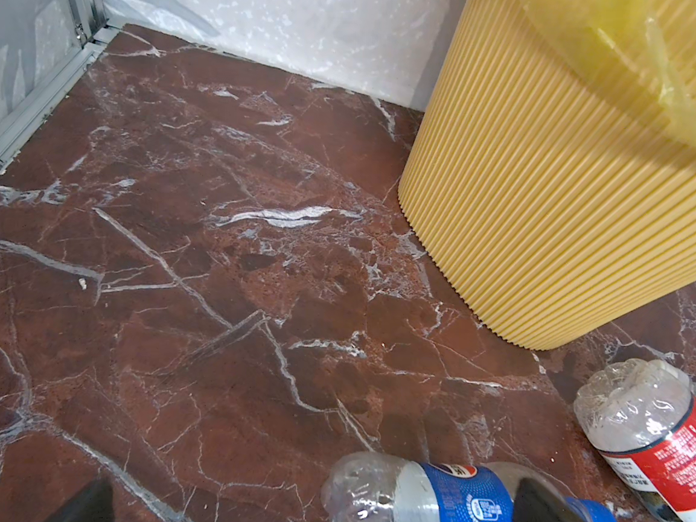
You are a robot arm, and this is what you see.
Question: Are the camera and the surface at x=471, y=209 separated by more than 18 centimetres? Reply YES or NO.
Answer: YES.

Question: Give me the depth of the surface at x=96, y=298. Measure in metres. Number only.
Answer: 0.261

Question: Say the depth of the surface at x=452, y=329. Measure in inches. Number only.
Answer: 12.7

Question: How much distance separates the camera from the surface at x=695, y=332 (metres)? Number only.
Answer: 0.389

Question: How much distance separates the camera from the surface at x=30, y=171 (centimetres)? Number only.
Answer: 29.9

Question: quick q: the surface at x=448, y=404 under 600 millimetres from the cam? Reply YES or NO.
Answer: YES.

